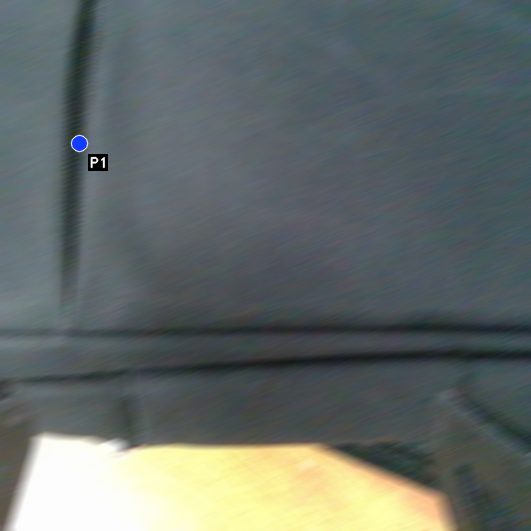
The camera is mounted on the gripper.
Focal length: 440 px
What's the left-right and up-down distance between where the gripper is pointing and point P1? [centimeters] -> Left: 5.3cm; up: 4.5cm
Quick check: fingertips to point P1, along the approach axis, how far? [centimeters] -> 8.1cm
